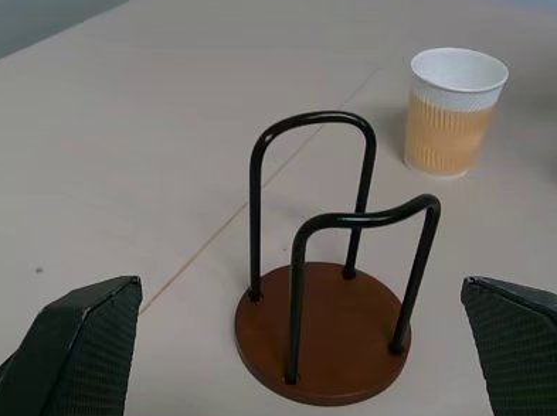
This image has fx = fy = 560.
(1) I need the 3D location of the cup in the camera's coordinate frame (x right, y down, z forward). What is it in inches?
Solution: [5.7, -3.3, 16.3]
